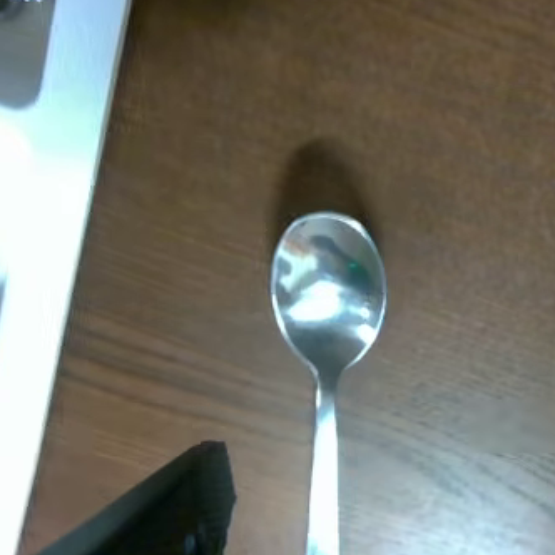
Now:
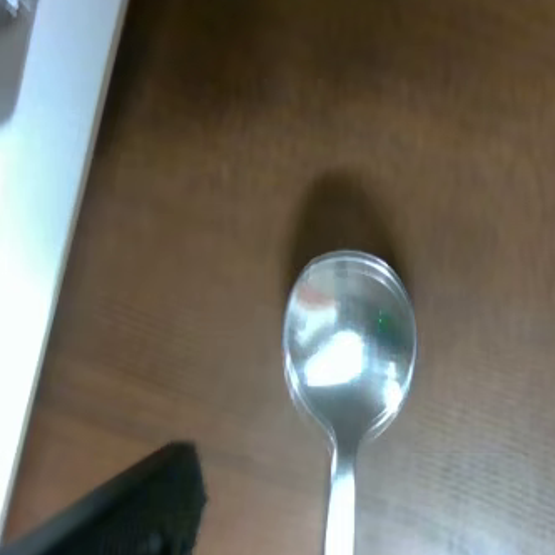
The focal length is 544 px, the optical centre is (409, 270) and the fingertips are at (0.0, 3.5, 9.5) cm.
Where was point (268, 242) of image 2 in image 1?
[256, 203]
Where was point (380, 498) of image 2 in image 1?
[357, 425]
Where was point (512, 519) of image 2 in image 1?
[474, 442]
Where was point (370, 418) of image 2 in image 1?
[347, 357]
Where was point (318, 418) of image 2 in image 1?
[302, 356]
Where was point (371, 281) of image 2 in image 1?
[345, 234]
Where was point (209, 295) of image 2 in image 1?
[206, 249]
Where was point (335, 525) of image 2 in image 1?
[319, 449]
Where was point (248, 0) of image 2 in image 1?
out of view
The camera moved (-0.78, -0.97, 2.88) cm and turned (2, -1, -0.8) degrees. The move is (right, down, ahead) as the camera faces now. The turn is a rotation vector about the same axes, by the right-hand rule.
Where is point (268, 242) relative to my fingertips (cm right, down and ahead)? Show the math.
In image 1: (256, 203)
Lens distortion: small
Without the rotation = (256, 203) rotated by (-2, 1, 0.8) degrees = (268, 220)
Disparity in y = 220 - 242 = -22 px
Pixels from centre = 220 - 270 = -50 px
Depth = (focal length * move down - pixels from centre * move ahead) / disparity = (544 * (-0.97) - (-50) * 2.88) / (-22) = (-527.68 - (-144)) / (-22) = -383.68 / (-22) = 17.4 cm
Right of the camera = (x - centre x) * depth / focal length = (268 - 409) * 17.4 / 544 = -4.5 cm
Down from the camera = (y - centre y) * depth / focal length = (242 - 270) * 17.4 / 544 = -0.9 cm
Offset = (right, down, depth) - fingertips = (-4.5, -0.9, 17.4) - (0.0, 3.5, 9.5) = (-4.5, -4.4, 7.9) cm
Is that point where the fingertips would close? no
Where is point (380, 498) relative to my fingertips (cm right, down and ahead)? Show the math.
In image 1: (357, 425)
Lens distortion: small
Without the rotation = (357, 425) rotated by (-2, 1, 0.8) degrees = (364, 445)
Disparity in y = 445 - 498 = -53 px
Pixels from centre = 445 - 270 = 175 px
Depth = (focal length * move down - pixels from centre * move ahead) / disparity = (544 * (-0.97) - 175 * 2.88) / (-53) = (-527.68 - 504) / (-53) = -1031.68 / (-53) = 19.5 cm
Right of the camera = (x - centre x) * depth / focal length = (380 - 409) * 19.5 / 544 = -1.0 cm
Down from the camera = (y - centre y) * depth / focal length = (498 - 270) * 19.5 / 544 = 8.2 cm
Offset = (right, down, depth) - fingertips = (-1.0, 8.2, 19.5) - (0.0, 3.5, 9.5) = (-1.0, 4.7, 10.0) cm
Is that point where the fingertips would close? no
